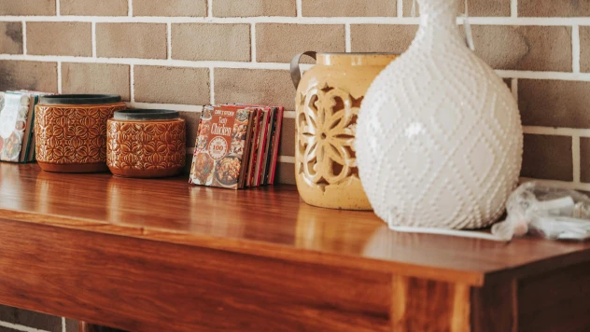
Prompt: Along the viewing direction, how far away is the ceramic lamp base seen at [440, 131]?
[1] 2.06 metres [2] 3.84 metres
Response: [1] 2.06 metres

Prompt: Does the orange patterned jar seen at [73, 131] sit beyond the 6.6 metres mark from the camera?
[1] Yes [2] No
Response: [2] No

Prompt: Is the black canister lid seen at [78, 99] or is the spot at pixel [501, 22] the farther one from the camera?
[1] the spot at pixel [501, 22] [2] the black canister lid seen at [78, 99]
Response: [2] the black canister lid seen at [78, 99]

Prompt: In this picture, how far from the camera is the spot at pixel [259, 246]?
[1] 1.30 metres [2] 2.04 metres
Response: [2] 2.04 metres

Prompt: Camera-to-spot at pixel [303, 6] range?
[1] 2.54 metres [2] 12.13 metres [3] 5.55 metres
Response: [1] 2.54 metres

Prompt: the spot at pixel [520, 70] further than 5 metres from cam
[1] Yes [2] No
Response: [2] No

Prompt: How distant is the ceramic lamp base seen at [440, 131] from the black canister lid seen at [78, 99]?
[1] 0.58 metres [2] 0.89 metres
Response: [2] 0.89 metres

